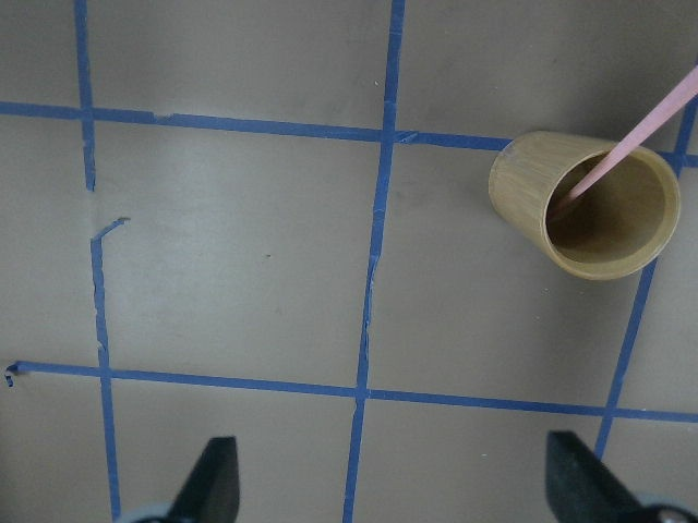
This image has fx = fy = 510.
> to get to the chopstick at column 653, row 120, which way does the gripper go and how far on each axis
right 0.134 m, then up 0.116 m, then forward 0.098 m
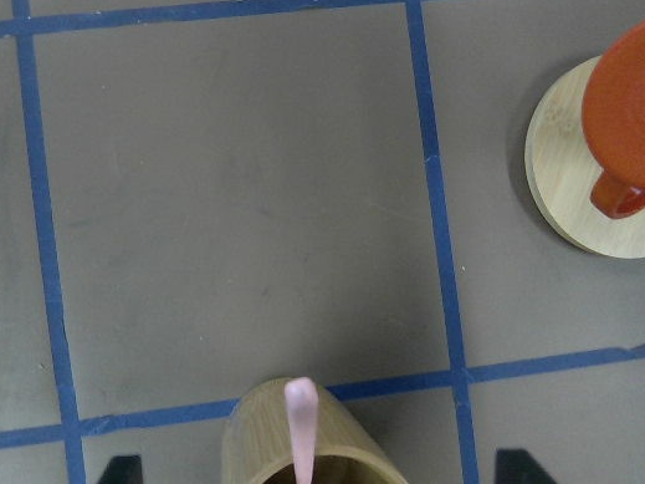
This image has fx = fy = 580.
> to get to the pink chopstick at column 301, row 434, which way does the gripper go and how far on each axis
left 0.003 m, then up 0.005 m, then forward 0.008 m
